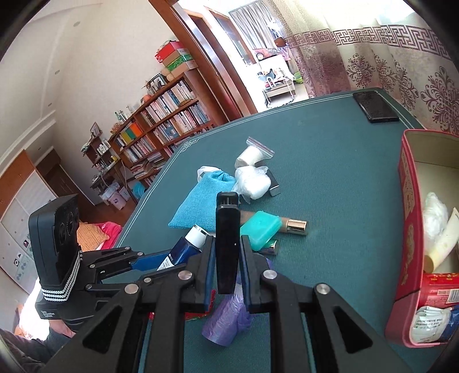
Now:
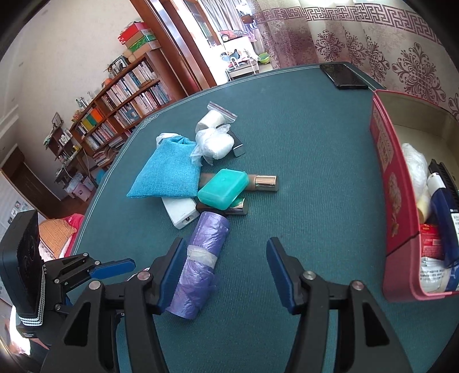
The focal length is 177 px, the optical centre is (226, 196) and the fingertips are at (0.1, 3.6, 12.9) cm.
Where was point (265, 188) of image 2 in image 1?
[295, 231]
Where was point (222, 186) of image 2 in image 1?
[257, 230]
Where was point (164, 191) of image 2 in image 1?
[204, 226]
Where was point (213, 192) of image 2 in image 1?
[250, 235]
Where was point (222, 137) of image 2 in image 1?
[260, 179]
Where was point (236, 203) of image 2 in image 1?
[269, 245]
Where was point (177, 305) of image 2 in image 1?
[212, 332]
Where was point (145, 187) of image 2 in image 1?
[186, 220]
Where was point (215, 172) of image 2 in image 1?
[252, 210]
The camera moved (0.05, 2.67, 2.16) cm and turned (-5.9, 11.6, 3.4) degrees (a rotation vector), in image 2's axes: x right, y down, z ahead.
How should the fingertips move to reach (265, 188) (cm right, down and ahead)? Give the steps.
Same point in image 1: (295, 231)
Lens distortion: too large to triangulate
Depth ~ 19.1 cm
Right of the camera = (x - centre x) * depth / focal length = (265 - 226) * 19.1 / 177 = 4.2 cm
Down from the camera = (y - centre y) * depth / focal length = (188 - 196) * 19.1 / 177 = -0.9 cm
Offset = (right, down, depth) - fingertips = (4.2, -0.9, 19.1) - (0.1, 3.6, 12.9) = (4.1, -4.5, 6.2) cm
Between the fingers? no
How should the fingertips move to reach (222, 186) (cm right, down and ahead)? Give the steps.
Same point in image 1: (257, 230)
Lens distortion: small
Corrected for the turn = (257, 230) rotated by (5.9, -11.6, -3.4) degrees = (222, 210)
Parallax in y = 210 - 186 = 24 px
Pixels from centre = 210 - 196 = 14 px
Depth = (focal length * move down - pixels from centre * move ahead) / parallax = (177 * 2.67 - 14 * 2.16) / 24 = (472.59 - 30.24) / 24 = 442.35 / 24 = 18.4 cm
Right of the camera = (x - centre x) * depth / focal length = (222 - 226) * 18.4 / 177 = -0.4 cm
Down from the camera = (y - centre y) * depth / focal length = (186 - 196) * 18.4 / 177 = -1.0 cm
Offset = (right, down, depth) - fingertips = (-0.4, -1.0, 18.4) - (0.1, 3.6, 12.9) = (-0.5, -4.6, 5.5) cm
Between the fingers? no
